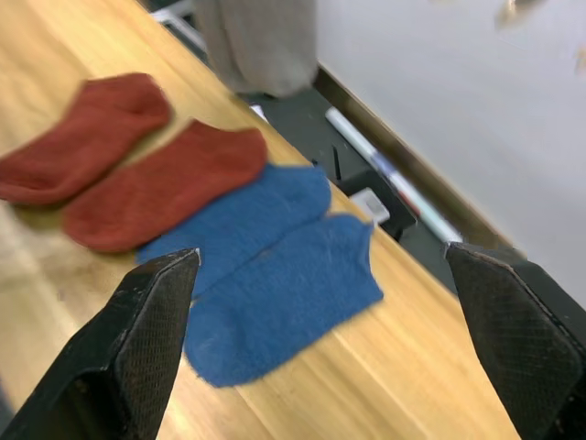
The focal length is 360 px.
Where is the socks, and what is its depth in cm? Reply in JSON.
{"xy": [276, 293], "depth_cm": 27.2}
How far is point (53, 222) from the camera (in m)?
0.281
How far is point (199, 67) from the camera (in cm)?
38.8
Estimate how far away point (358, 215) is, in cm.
32.1
